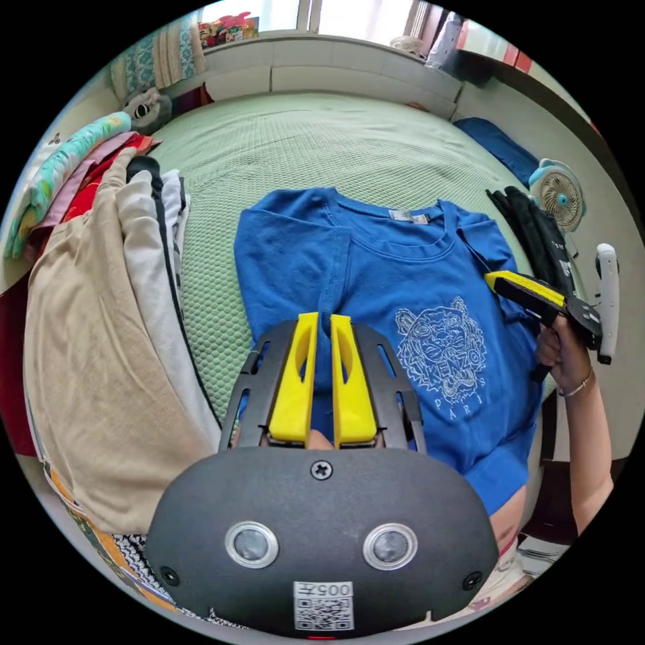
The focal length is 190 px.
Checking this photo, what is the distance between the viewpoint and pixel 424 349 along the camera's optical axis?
0.175m

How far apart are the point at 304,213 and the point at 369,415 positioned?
20.5 cm

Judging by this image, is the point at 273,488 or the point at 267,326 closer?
the point at 273,488

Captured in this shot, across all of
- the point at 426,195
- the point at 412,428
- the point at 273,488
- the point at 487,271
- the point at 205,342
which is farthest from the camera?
the point at 426,195

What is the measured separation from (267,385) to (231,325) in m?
0.107

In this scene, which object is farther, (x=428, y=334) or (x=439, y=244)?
(x=439, y=244)

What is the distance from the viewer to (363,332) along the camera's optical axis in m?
0.106

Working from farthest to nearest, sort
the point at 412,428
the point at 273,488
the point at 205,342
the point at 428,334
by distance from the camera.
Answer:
the point at 428,334
the point at 205,342
the point at 412,428
the point at 273,488

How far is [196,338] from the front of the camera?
15.3cm

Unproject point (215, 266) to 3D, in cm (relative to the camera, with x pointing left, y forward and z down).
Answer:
(11.3, 16.9, -6.4)

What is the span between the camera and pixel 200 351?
0.152 m

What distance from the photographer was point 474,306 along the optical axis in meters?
0.194

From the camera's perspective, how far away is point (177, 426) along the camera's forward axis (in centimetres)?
8.8

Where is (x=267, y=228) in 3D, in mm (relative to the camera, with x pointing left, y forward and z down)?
(58, 169, -101)

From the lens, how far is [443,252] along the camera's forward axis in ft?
0.676

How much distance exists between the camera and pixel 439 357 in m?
0.174

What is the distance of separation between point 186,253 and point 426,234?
11.63 inches

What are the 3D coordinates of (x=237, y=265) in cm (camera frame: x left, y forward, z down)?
(8.2, 16.0, -5.9)

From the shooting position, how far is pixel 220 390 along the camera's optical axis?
0.487 ft

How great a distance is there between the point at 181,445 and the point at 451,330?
26.5 centimetres

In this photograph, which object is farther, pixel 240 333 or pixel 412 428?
pixel 240 333

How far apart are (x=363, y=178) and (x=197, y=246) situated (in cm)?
25.1

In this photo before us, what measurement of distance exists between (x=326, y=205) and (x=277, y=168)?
4.82 inches
